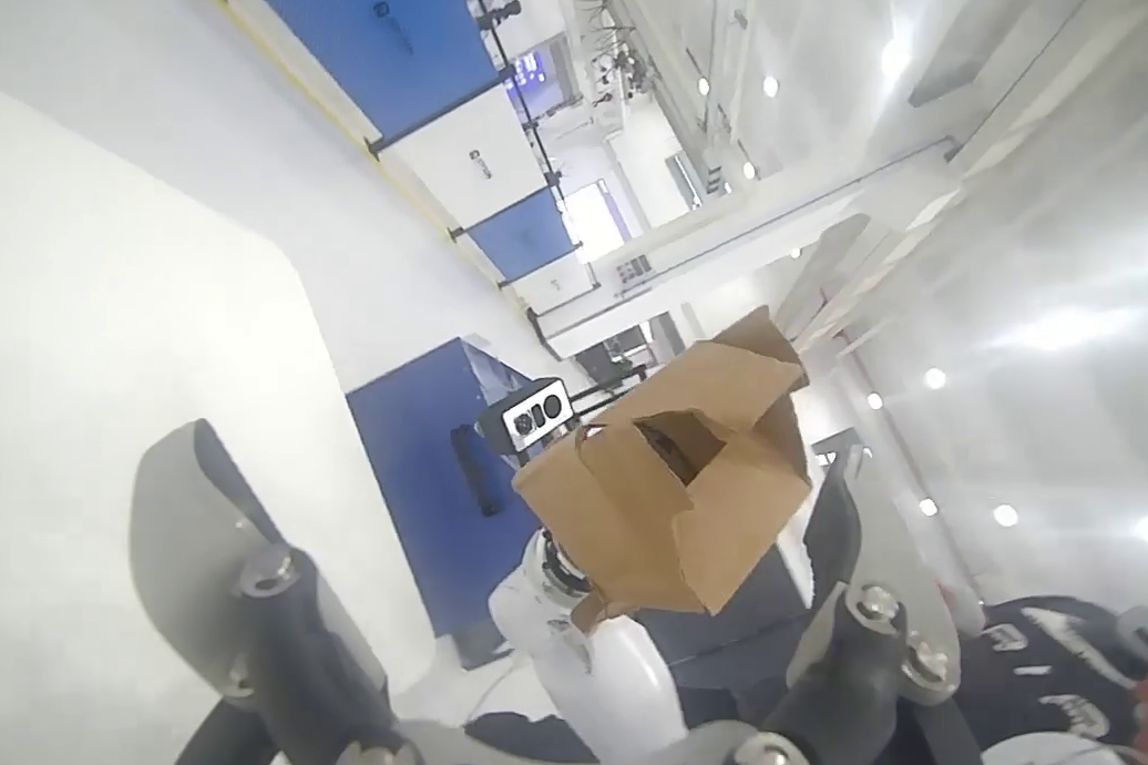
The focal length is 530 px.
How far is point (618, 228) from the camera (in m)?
6.808
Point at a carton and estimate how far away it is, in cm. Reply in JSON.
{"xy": [666, 496], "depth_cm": 20.2}
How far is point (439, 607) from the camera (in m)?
0.742
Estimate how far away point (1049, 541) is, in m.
5.634
